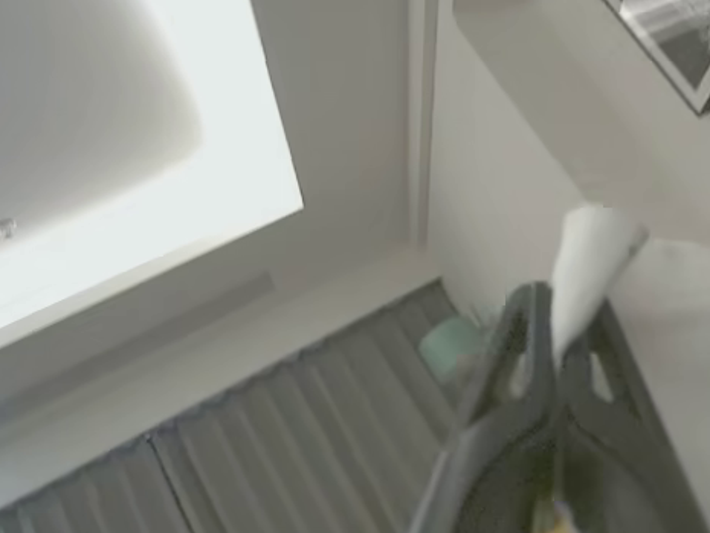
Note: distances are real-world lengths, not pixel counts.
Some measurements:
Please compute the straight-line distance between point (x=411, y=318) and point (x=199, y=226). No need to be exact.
4 feet
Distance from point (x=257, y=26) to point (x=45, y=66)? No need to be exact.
2 feet
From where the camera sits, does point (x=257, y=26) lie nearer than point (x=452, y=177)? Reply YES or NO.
YES
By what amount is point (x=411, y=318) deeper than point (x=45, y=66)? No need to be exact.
5 feet
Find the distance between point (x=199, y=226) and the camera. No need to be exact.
10 feet
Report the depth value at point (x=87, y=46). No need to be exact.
8 feet
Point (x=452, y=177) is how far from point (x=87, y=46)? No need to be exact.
4 feet
